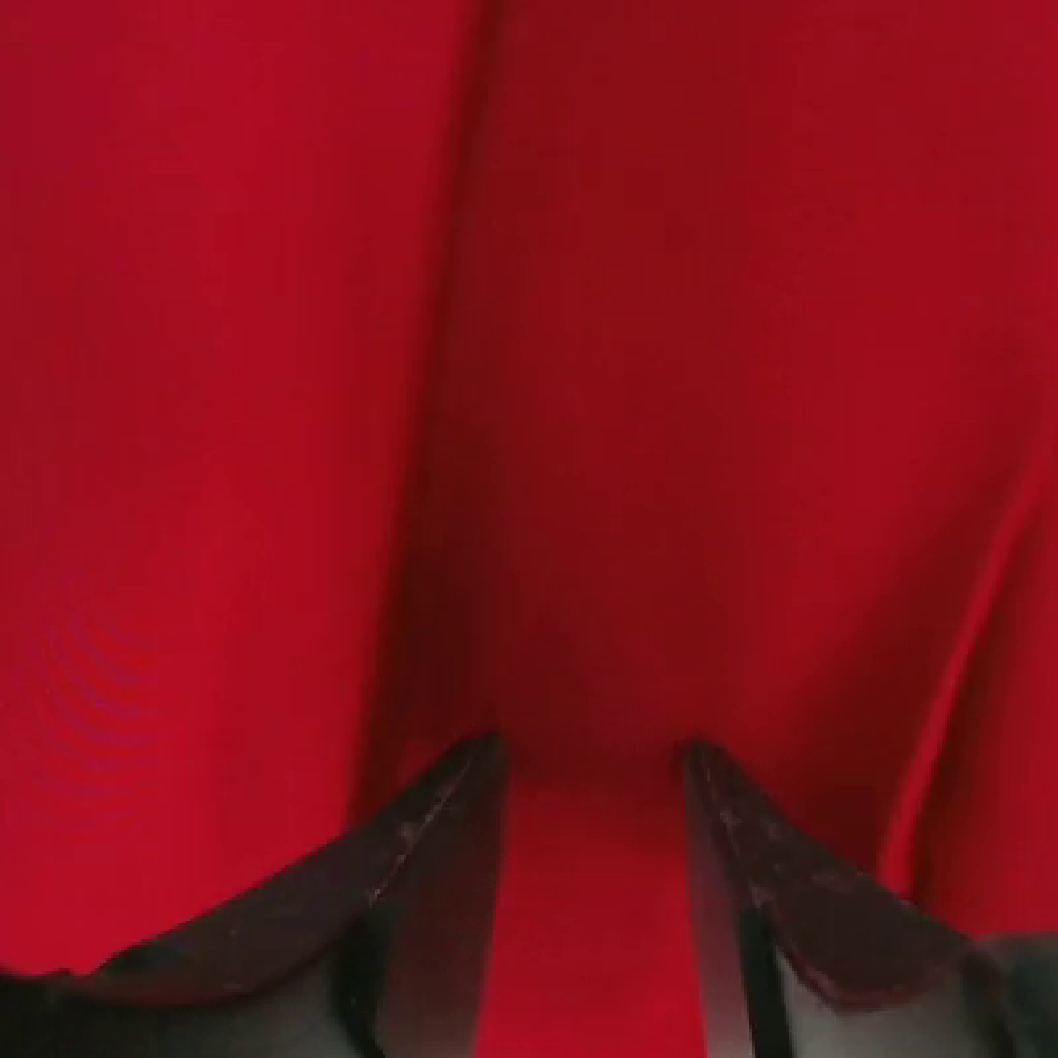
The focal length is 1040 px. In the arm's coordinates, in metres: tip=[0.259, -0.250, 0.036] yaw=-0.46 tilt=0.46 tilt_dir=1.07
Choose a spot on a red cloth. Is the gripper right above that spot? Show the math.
Red cloth: pixel (871, 394)
Where the gripper would land: (590, 740)
Offset right in the picture ~ 0.038 m
Offset up in the picture ~ 0.051 m
Picture right, in the arm's axes = (cos(yaw), sin(yaw)) = (cos(-0.46), sin(-0.46)) = (0.896, -0.444)
Picture up, in the arm's axes = (-sin(yaw), cos(yaw)) = (0.444, 0.896)
Move = offset right * picture right + offset up * picture up = 0.038 * (0.896, -0.444) + 0.051 * (0.444, 0.896) = (0.057, 0.029) m
New position = tip + move = (0.259, -0.250) + (0.057, 0.029) = (0.316, -0.221) m
Distance to move = sqrt(0.057**2 + 0.029**2) = 0.064 m
Lined up (within 0.02 m)? 0.064 >= 0.02, so no
